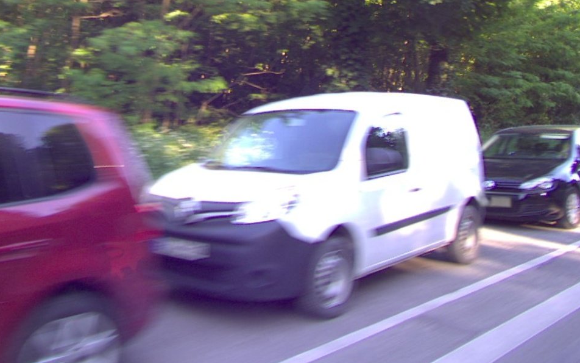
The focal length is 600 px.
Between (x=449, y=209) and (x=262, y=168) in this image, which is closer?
(x=262, y=168)

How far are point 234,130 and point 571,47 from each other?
25756mm

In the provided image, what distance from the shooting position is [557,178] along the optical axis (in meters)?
9.52

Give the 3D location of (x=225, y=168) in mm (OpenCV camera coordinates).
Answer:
(-572, -106, 5372)

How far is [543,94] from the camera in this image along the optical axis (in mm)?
32241

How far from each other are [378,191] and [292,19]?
12.6 m

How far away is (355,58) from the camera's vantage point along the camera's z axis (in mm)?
18134

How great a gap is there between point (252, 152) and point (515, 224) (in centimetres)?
562

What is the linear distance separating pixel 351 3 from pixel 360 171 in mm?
13861

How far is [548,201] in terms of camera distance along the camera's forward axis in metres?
9.42

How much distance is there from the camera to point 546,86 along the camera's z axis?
28522 mm

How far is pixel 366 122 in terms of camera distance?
18.1 feet

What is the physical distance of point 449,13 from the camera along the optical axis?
19279 millimetres

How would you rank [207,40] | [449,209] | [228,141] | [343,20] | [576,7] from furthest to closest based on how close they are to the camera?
1. [576,7]
2. [207,40]
3. [343,20]
4. [449,209]
5. [228,141]

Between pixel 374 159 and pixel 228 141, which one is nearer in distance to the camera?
pixel 374 159

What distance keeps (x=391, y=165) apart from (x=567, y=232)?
483 cm

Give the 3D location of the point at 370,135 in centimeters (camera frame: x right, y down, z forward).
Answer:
(79, -46, 645)

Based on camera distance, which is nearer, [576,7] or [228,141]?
[228,141]

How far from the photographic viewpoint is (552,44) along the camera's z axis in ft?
92.9

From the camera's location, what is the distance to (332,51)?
60.1 feet

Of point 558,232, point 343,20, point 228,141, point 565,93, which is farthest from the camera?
point 565,93

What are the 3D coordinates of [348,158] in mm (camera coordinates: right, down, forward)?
(462, -195, 5202)

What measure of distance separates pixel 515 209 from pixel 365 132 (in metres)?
5.04
